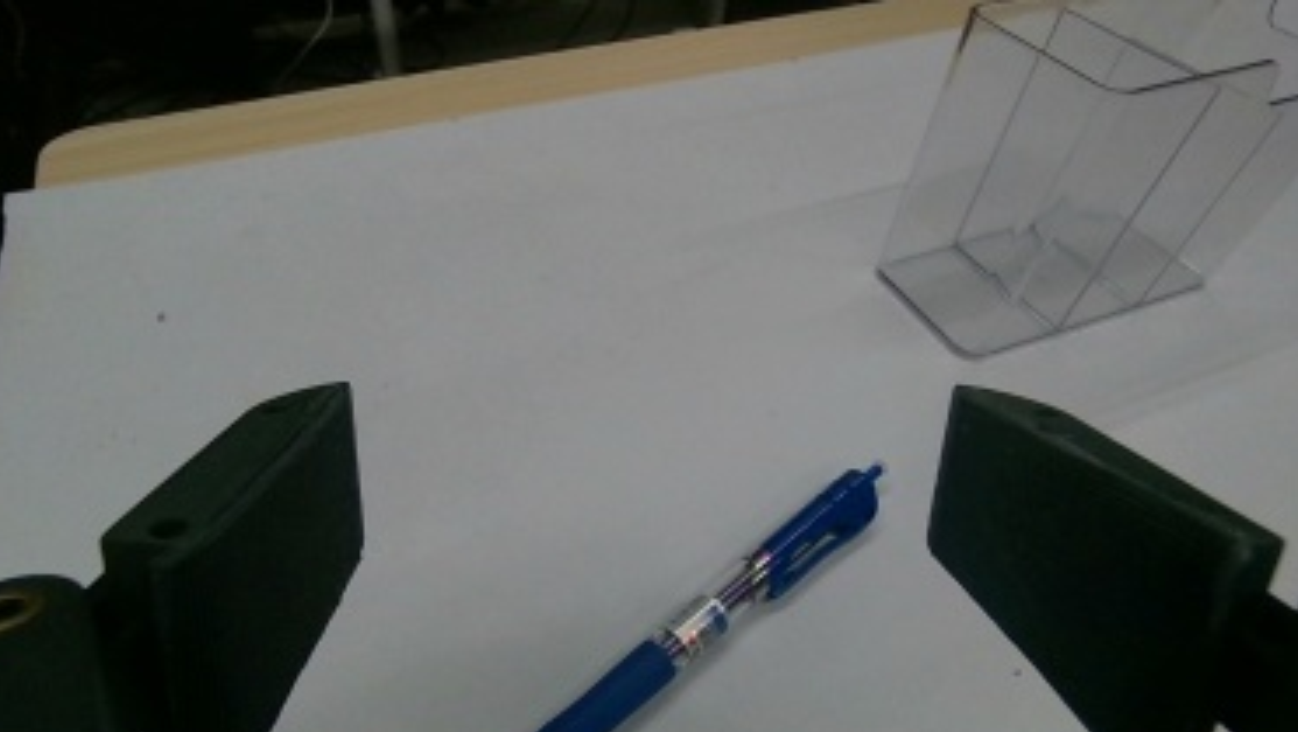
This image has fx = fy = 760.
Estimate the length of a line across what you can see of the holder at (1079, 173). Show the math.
Actual size ≈ 13.1 cm
Edge pixels: (911, 178), (1292, 178)
Apparent size = 1292 - 911 = 381 px
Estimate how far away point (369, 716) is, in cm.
18.5
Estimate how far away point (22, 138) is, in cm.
114.3
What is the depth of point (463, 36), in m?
1.694
